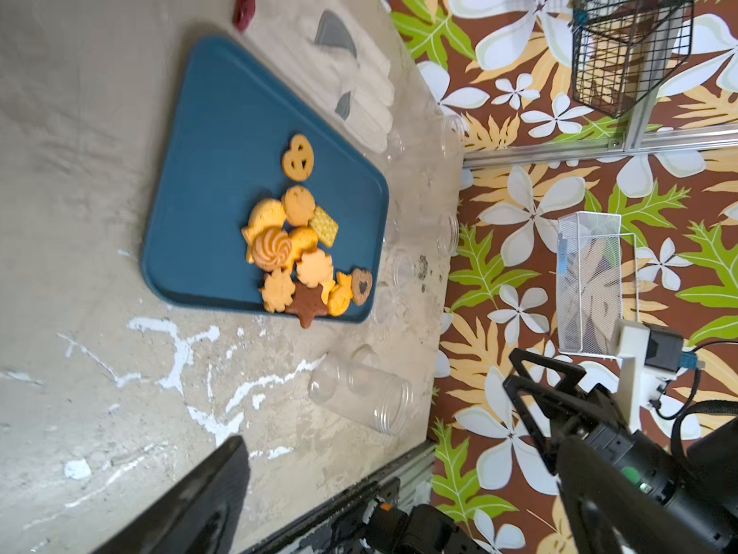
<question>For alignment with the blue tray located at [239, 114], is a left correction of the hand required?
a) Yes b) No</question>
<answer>a</answer>
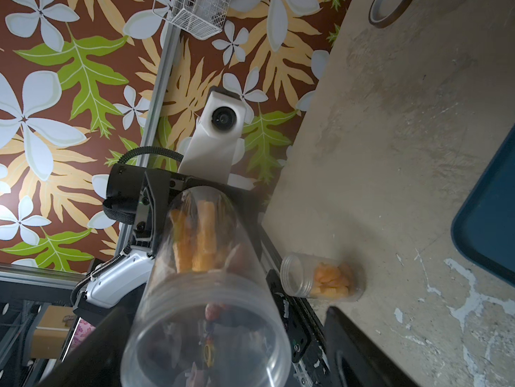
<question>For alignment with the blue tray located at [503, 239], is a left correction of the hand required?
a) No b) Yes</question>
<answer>a</answer>
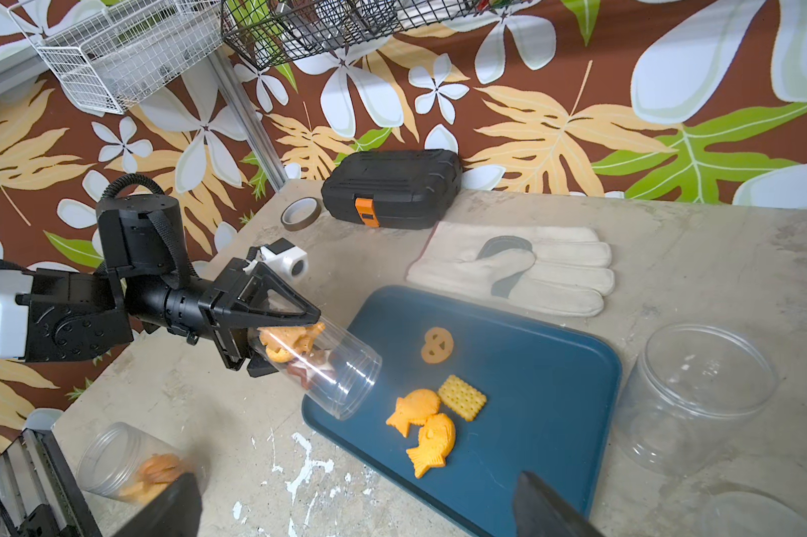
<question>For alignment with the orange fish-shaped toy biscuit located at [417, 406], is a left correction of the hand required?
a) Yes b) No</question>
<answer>b</answer>
